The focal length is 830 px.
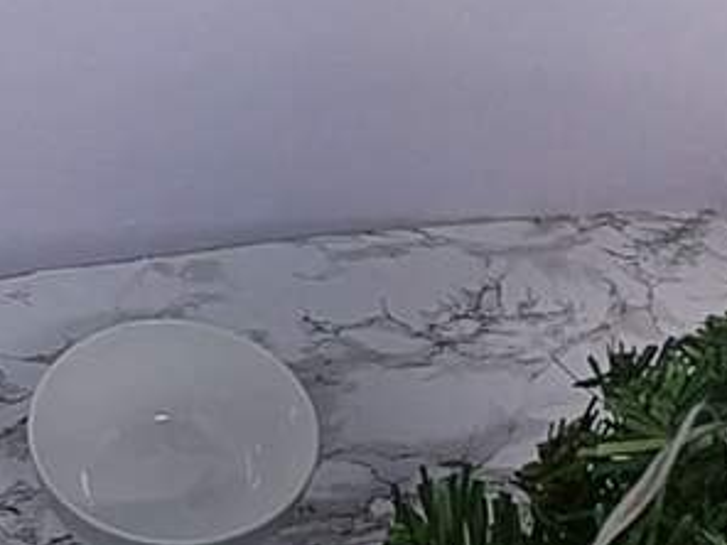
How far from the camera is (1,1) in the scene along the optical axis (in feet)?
1.201

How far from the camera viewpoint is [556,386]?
1.629ft

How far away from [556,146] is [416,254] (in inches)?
5.46

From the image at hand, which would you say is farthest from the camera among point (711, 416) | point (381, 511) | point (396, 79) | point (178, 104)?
point (396, 79)

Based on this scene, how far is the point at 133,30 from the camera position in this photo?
411mm

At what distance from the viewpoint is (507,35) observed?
0.511m

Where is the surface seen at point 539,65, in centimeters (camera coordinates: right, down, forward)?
(11.5, -14.1, 54.0)

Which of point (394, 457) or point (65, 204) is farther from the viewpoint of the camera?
point (65, 204)

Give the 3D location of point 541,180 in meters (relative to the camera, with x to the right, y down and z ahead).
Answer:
(0.134, -0.072, 0.620)

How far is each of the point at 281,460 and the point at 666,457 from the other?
0.716 feet

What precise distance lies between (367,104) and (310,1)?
0.085 m

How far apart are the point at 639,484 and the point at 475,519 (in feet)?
0.207

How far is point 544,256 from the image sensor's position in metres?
0.603

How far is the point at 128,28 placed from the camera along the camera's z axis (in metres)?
0.407

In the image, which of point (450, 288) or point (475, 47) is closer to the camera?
point (475, 47)

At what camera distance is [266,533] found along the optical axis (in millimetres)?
306

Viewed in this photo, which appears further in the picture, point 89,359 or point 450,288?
point 450,288

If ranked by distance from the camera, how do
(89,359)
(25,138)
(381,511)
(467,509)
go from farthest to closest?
(25,138)
(381,511)
(89,359)
(467,509)

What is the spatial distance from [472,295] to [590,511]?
364 millimetres

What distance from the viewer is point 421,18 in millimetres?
477

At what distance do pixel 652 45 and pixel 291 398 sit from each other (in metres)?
0.386

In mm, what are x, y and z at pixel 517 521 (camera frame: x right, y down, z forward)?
(39, 63, 201)

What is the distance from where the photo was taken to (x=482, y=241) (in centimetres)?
59.8
